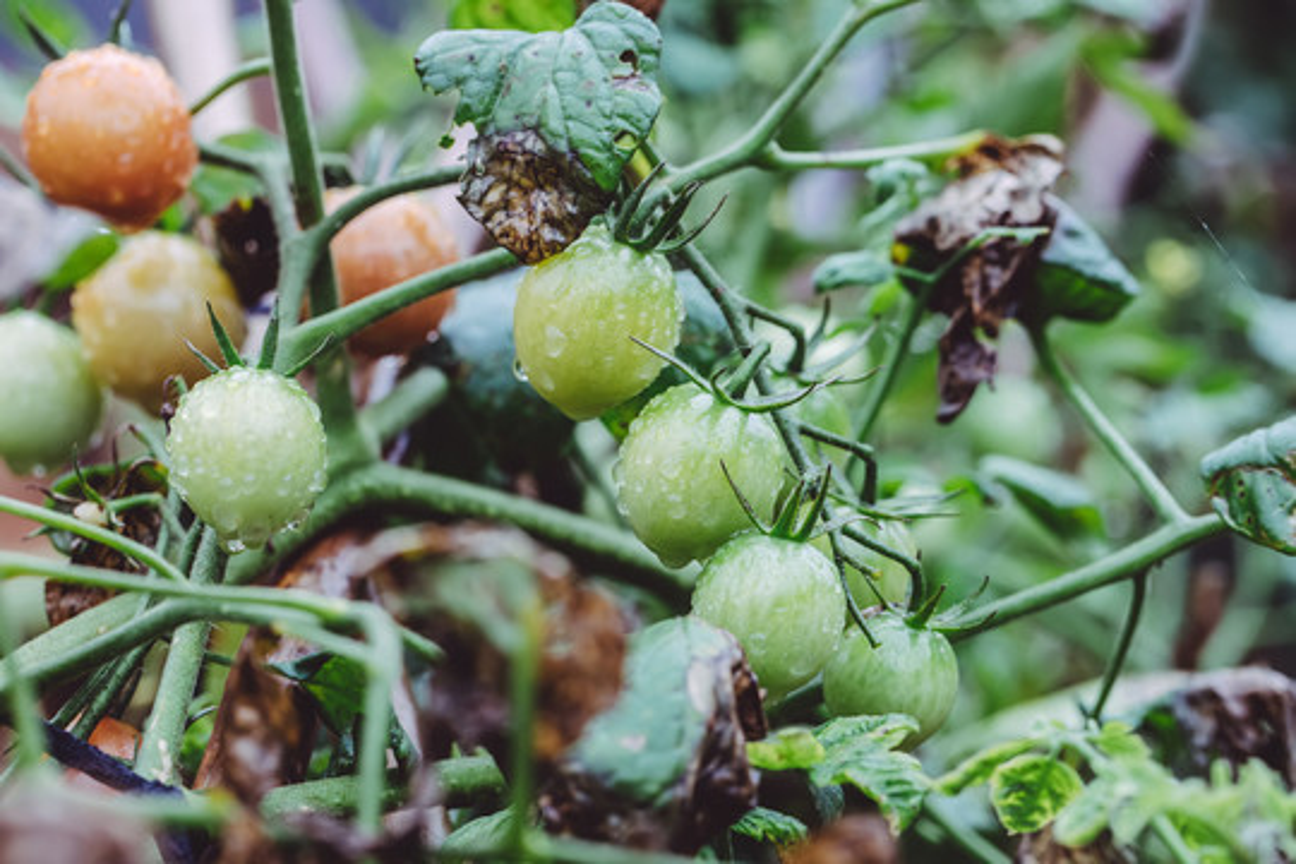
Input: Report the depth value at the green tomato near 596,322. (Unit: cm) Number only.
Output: 28.5
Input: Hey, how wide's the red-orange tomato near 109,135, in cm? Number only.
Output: 3.0
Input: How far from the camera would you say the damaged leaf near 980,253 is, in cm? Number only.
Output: 35.6
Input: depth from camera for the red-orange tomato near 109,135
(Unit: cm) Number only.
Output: 32.2
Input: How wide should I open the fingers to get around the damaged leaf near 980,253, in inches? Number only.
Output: 1.1
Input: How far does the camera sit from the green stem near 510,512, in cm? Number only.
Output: 35.9
